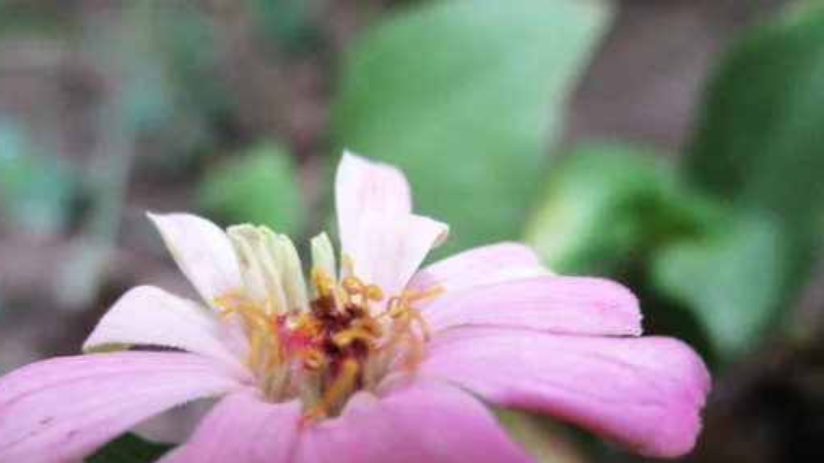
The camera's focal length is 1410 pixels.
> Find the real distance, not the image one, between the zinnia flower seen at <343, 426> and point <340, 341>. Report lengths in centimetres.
1.5 cm
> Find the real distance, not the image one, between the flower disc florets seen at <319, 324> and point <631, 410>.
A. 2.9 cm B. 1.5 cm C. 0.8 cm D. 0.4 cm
A
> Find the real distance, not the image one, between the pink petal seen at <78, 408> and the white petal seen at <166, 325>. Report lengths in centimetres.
1.5 cm
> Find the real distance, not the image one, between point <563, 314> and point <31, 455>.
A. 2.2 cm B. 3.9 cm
B
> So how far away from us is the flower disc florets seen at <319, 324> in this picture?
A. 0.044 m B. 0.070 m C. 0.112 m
C
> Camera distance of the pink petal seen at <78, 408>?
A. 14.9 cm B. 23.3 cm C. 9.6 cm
C
